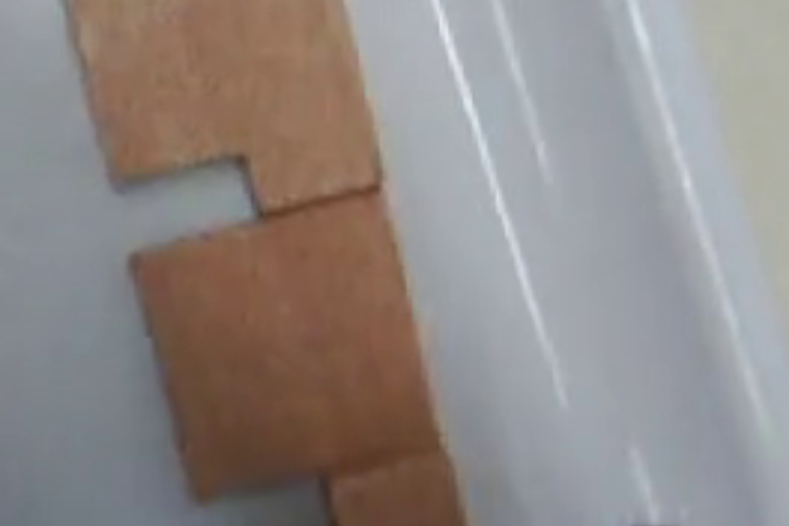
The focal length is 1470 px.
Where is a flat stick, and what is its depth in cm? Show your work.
Location: (285, 330)
Edge pixels: (255, 221), (320, 476)
Size in pixels = √((320 − 255)² + (476 − 221)²) = 263 px
Actual size ≈ 2.6 cm
Depth = focal length × actual size ÷ size in pixels = 1470 × 2.6 ÷ 263 = 14.5 cm
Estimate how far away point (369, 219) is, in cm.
14.1
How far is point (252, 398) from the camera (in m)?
0.142
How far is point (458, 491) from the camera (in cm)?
14.2
